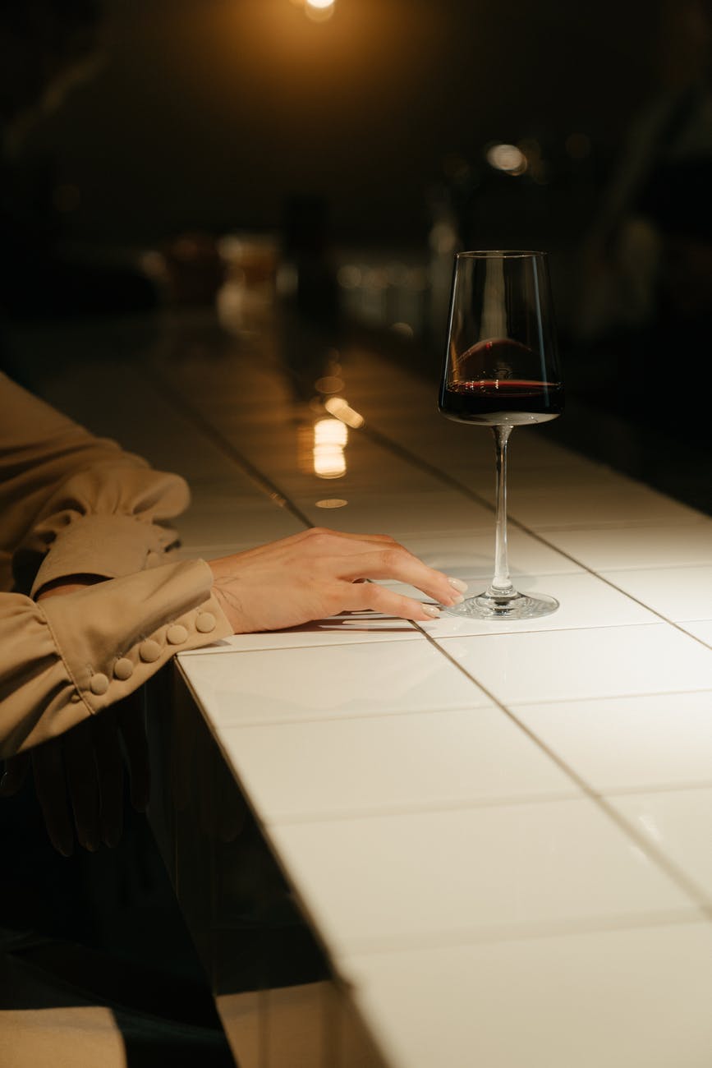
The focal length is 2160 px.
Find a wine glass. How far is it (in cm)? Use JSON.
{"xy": [501, 384], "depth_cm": 130.0}
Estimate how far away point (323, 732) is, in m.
1.146
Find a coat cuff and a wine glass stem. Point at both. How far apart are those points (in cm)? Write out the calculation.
Coat cuff: pixel (134, 628), depth ≈ 123.7 cm
Wine glass stem: pixel (502, 516), depth ≈ 134.8 cm
Difference across the image ≈ 22.8 cm
Depth difference = 134.8 - 123.7 = 11.1 cm
Total distance = sqrt(difference across the image^2 + depth difference^2) = sqrt(22.8^2 + 11.1^2) = 25.4 cm
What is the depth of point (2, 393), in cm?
158.4
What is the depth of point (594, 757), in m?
1.109
